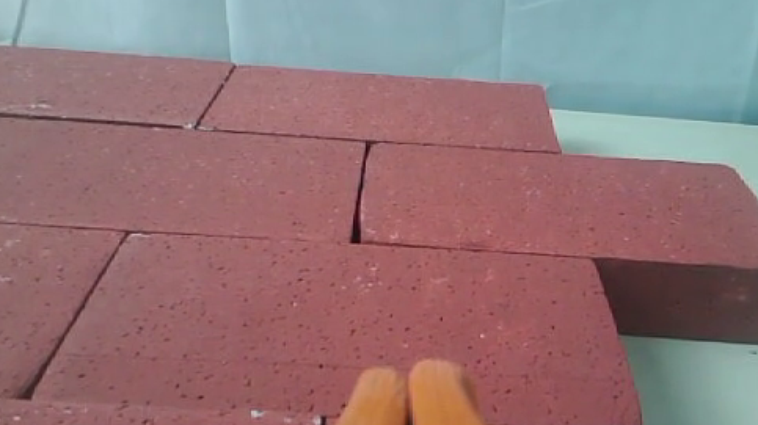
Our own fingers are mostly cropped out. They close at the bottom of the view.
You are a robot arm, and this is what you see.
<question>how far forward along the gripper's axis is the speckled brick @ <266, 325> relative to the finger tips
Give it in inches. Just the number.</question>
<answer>7.8</answer>
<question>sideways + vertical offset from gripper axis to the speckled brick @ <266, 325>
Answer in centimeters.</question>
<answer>6.2 left, 8.9 down</answer>
